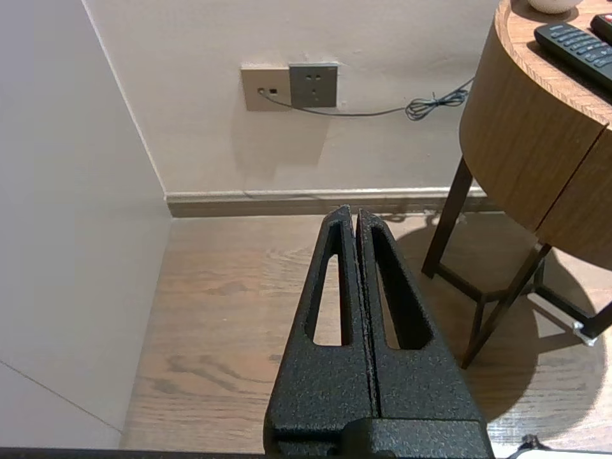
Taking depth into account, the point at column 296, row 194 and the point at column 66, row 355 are 663mm apart.
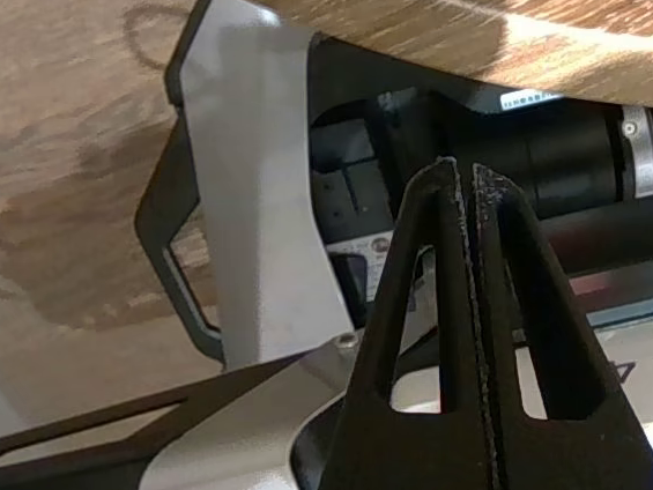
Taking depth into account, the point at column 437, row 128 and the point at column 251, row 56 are 142mm apart.
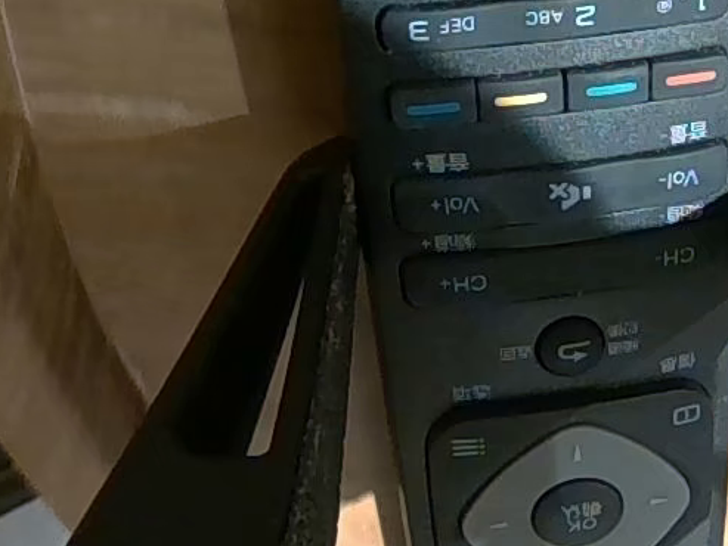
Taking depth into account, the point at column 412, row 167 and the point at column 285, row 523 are 44mm apart.
